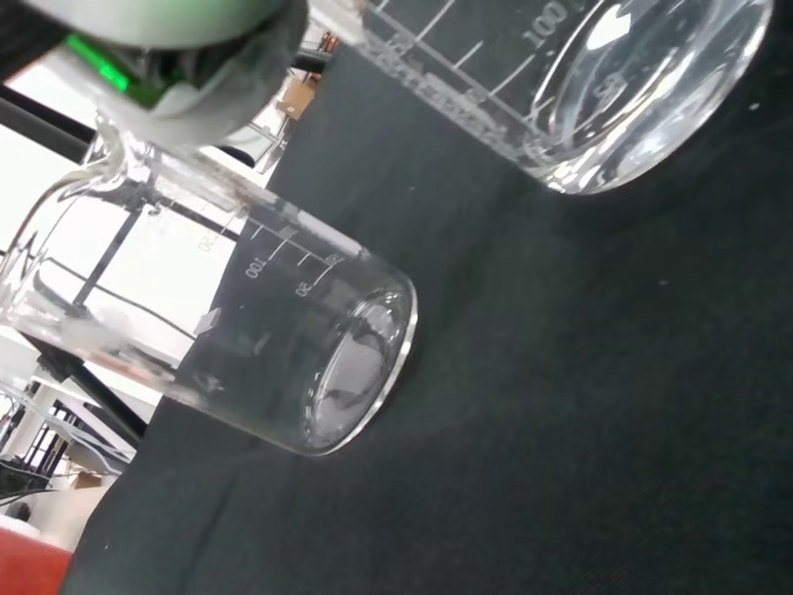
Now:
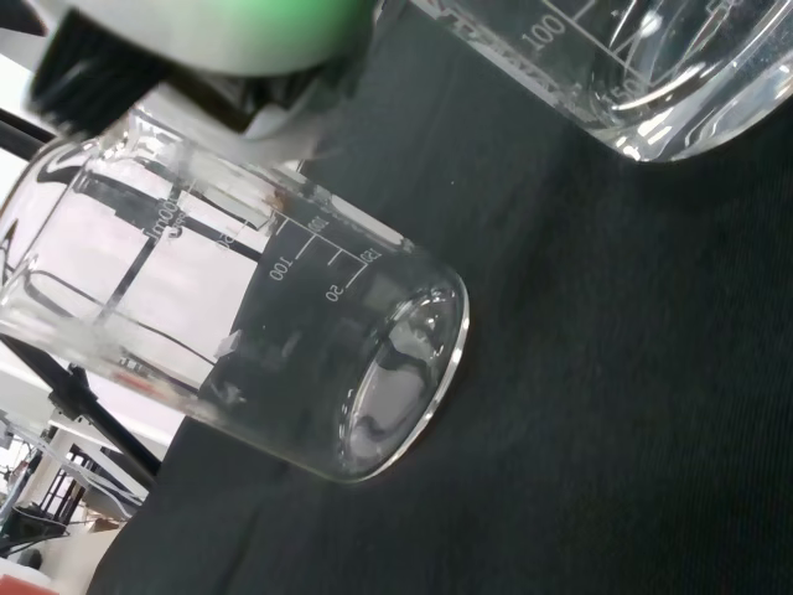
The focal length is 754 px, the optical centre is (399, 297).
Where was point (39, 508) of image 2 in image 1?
[22, 461]
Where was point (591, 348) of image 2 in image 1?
[508, 353]
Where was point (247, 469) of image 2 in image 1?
[225, 436]
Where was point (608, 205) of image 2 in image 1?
[534, 228]
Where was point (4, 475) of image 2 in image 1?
out of view
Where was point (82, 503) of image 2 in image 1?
[65, 457]
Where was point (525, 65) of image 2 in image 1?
[464, 110]
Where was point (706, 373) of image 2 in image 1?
[584, 382]
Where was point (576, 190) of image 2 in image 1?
[512, 210]
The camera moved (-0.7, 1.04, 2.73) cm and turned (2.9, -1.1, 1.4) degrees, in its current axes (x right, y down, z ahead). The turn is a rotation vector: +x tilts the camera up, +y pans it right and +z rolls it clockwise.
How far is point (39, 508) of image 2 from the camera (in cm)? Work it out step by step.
Same point in image 1: (22, 461)
Lens distortion: small
With the camera's turn undone = (22, 461) rotated by (-2.9, 1.1, -1.4) degrees = (40, 509)
Shift in x = 40 - 39 = 1 px, too small to triangulate
Depth ~ 245.1 cm
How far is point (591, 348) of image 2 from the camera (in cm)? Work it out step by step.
Same point in image 1: (508, 353)
Lens distortion: small
With the camera's turn undone = (508, 353) rotated by (-2.9, 1.1, -1.4) degrees = (525, 389)
Shift in x = 525 - 591 = -66 px
Pixels from centre = 525 - 399 = 126 px
Depth = (focal length * move right - pixels from centre * move ahead) / shift = (754 * (-0.7) - 126 * 2.73) / (-66) = (-527.8 - 343.98) / (-66) = -871.78 / (-66) = 13.2 cm
